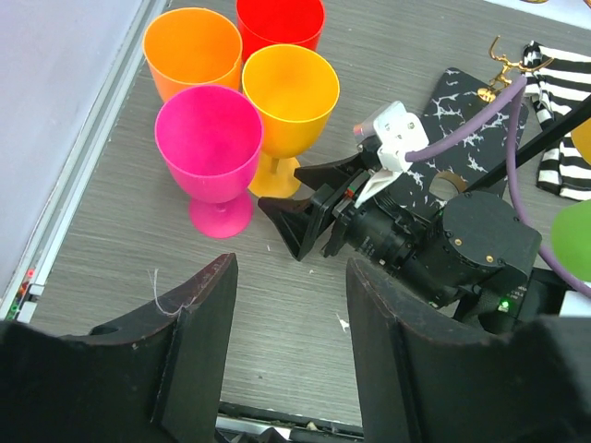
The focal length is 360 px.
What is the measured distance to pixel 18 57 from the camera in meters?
0.35

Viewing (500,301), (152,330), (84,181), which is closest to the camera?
(152,330)

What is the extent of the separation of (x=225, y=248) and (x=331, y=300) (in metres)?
0.14

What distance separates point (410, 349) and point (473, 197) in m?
0.21

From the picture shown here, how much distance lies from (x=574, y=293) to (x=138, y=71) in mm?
538

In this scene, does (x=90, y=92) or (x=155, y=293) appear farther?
(x=90, y=92)

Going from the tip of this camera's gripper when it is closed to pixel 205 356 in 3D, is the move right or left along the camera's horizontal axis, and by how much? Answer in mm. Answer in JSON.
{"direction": "left", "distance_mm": 22}

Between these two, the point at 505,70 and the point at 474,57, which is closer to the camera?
the point at 505,70

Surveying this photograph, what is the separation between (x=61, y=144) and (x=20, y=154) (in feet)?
0.24

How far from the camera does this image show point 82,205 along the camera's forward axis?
409 mm

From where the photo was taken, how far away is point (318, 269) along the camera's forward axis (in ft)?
1.39

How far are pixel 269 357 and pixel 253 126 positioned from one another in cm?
23.7

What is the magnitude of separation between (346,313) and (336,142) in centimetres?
22.4

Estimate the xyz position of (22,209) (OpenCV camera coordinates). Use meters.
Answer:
(-0.312, -0.015, 0.409)

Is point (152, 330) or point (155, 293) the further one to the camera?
point (155, 293)

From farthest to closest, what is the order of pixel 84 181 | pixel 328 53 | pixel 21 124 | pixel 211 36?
1. pixel 328 53
2. pixel 84 181
3. pixel 21 124
4. pixel 211 36

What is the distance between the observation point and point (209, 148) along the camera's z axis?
34.6 cm

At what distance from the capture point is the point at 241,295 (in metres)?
0.40

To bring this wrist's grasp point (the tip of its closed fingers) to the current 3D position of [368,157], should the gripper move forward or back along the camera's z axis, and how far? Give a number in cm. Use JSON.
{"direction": "forward", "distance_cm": 12.5}

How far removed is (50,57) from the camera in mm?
397

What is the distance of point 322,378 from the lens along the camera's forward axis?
38.3 cm

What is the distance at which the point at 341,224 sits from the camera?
30.9cm

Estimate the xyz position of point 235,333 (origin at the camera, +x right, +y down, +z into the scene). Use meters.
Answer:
(-0.064, 0.118, 0.386)

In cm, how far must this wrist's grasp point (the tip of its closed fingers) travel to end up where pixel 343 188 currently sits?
16.6

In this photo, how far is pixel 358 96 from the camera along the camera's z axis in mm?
520

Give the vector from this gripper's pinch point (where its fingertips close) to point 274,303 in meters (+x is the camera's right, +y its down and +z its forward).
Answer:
(-0.021, 0.072, 0.253)

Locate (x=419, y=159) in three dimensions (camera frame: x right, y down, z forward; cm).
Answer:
(8.8, -4.5, 25.6)
